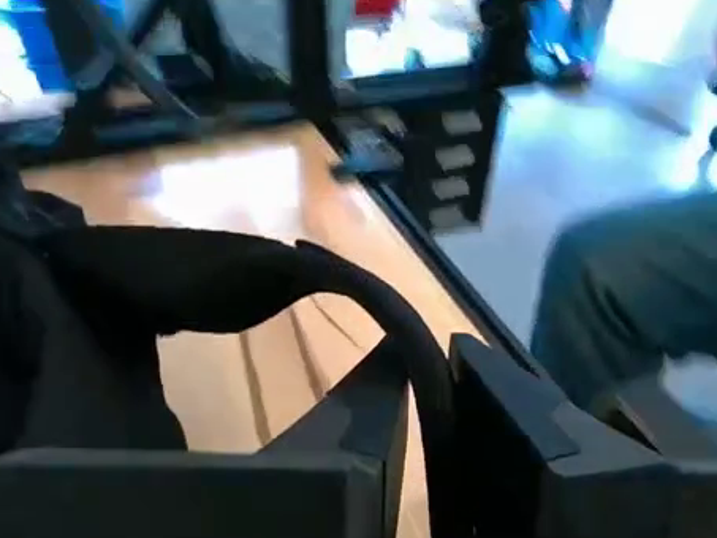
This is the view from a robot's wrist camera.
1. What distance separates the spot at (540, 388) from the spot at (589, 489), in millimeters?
33 millimeters.
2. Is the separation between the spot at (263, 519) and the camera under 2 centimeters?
No.
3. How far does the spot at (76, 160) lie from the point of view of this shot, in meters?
0.500 meters.
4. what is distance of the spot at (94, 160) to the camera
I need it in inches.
19.8 inches.
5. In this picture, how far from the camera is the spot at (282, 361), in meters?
0.310 meters.
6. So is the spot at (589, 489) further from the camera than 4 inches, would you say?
No.
